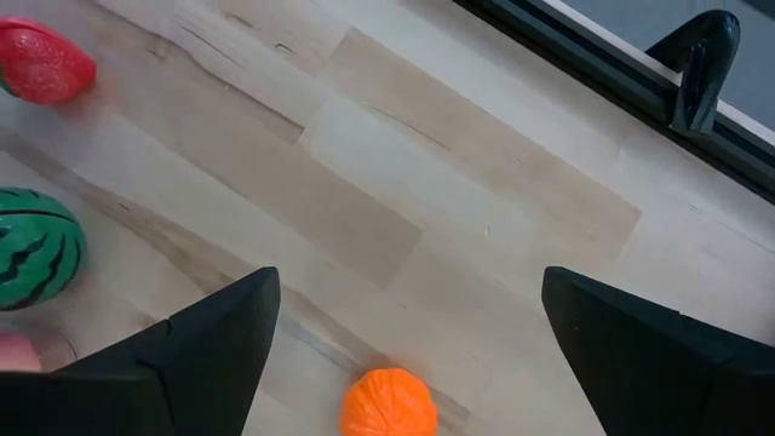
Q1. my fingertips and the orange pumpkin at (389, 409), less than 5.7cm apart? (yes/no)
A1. no

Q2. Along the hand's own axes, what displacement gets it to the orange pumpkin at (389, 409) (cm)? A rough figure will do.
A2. left by 1, down by 11 and forward by 6

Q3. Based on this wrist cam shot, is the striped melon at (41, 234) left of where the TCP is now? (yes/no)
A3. yes

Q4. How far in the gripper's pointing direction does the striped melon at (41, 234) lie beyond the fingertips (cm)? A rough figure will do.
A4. 9

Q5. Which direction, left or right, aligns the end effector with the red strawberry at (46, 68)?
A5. left

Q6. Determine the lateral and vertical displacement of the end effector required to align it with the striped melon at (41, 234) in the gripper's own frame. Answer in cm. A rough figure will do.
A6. left by 19 and down by 2

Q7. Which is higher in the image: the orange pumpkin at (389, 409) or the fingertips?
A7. the fingertips

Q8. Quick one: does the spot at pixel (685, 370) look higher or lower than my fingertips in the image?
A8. lower

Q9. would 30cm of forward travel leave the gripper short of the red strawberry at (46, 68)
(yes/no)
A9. no

